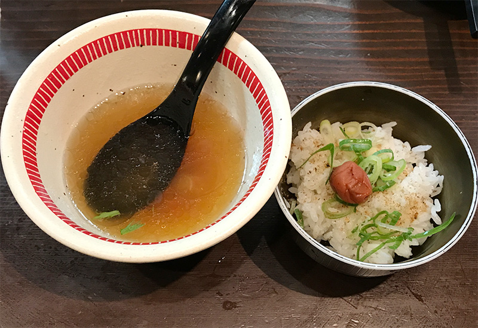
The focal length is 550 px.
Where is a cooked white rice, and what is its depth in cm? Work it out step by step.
Position in the image: (388, 199)
Edge pixels: (287, 174), (438, 210)
Apparent size = √((438 - 287)² + (210 - 174)²) = 155 px
True size ≈ 8.9 cm
Distance = focal length · true size / apparent size = 550 · 8.9 / 155 = 31.6 cm
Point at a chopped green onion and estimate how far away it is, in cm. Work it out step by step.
Position in the image: (434, 229)
Edge pixels: (412, 238), (454, 217)
Apparent size = √((454 - 412)² + (238 - 217)²) = 47 px
True size ≈ 2.5 cm
Distance = focal length · true size / apparent size = 550 · 2.5 / 47 = 29.3 cm
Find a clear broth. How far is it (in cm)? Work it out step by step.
Position in the image: (192, 178)
Edge pixels: (68, 147), (240, 180)
Apparent size = √((240 - 68)² + (180 - 147)²) = 175 px
True size ≈ 9.8 cm
Distance = focal length · true size / apparent size = 550 · 9.8 / 175 = 30.8 cm
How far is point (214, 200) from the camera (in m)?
0.299
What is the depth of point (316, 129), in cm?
34.0
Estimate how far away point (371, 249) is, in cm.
30.4
